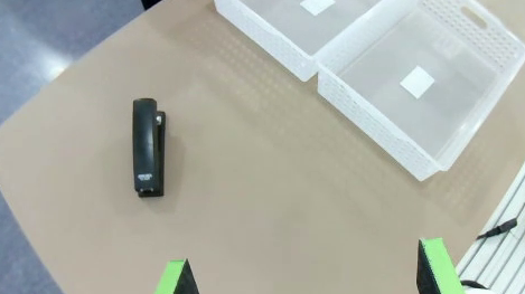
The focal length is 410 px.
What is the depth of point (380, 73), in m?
0.588
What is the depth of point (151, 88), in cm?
55.9
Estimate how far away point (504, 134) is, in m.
0.563
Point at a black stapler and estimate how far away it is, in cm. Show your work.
Location: (150, 121)
Opposite edges: (148, 98), (148, 196)
Apparent size = 196 - 98 = 98 px
Real size: about 11.9 cm
Depth = focal length * real size / apparent size = 410 * 11.9 / 98 = 49.8 cm
